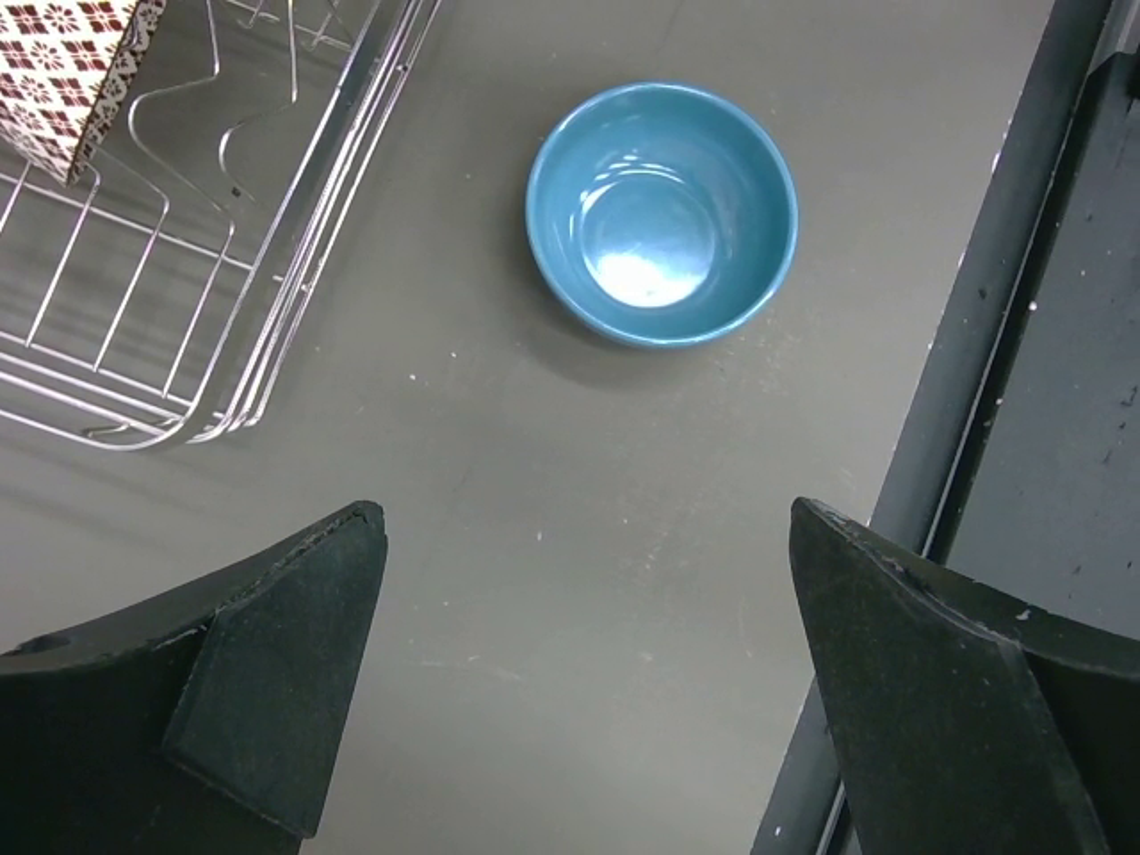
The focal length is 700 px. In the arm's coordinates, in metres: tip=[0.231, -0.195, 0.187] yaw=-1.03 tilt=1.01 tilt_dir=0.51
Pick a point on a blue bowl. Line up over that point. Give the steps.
Blue bowl: pixel (663, 221)
Going straight down, the gripper lands at: (569, 524)
Gap right in the image ≈ 0.044 m
Gap up in the image ≈ 0.141 m
Image right, in the arm's axes = (cos(yaw), sin(yaw)) = (cos(-1.03), sin(-1.03)) = (0.515, -0.857)
Image up, in the arm's axes = (-sin(yaw), cos(yaw)) = (0.857, 0.515)
Move = gap right × image right + gap up × image up = 0.044 × (0.515, -0.857) + 0.141 × (0.857, 0.515) = (0.143, 0.035) m
Target = tip + move = (0.231, -0.195) + (0.143, 0.035) = (0.374, -0.160) m
Length of the move = √(0.143² + 0.035²) = 0.147 m
Lined up before moving (within 0.02 m)? 0.147 ≥ 0.02, so no
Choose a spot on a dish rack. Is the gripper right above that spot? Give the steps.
Dish rack: pixel (161, 280)
Going straight down, the gripper lands at: (569, 524)
Gap right in the image ≈ -0.185 m
Gap up in the image ≈ 0.110 m
Image right, in the arm's axes = (cos(yaw), sin(yaw)) = (cos(-1.03), sin(-1.03)) = (0.515, -0.857)
Image up, in the arm's axes = (-sin(yaw), cos(yaw)) = (0.857, 0.515)
Move = gap right × image right + gap up × image up = -0.185 × (0.515, -0.857) + 0.110 × (0.857, 0.515) = (-0.001, 0.215) m
Target = tip + move = (0.231, -0.195) + (-0.001, 0.215) = (0.230, 0.020) m
Length of the move = √((-0.001)² + 0.215²) = 0.215 m
Lined up (within 0.02 m)? 0.215 ≥ 0.02, so no
